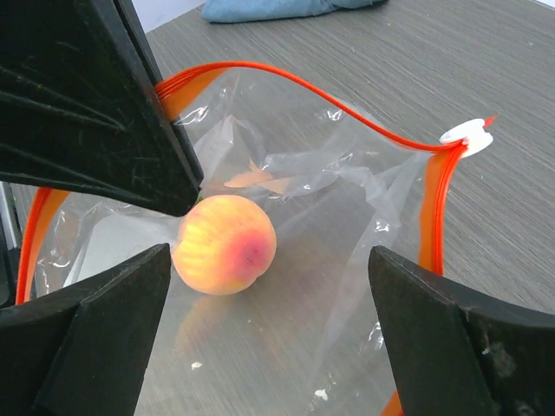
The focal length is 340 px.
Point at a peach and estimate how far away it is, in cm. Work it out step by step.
Pixel: (226, 249)
Opposite edges: (186, 282), (260, 208)
Size in the image = √((260 − 186)² + (282 − 208)²) = 105 px
True size ≈ 8.1 cm
Distance = focal length × true size ÷ size in the image = 340 × 8.1 ÷ 105 = 26.2 cm
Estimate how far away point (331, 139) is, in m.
0.386
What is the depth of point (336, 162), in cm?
36.9
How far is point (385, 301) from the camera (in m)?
0.126
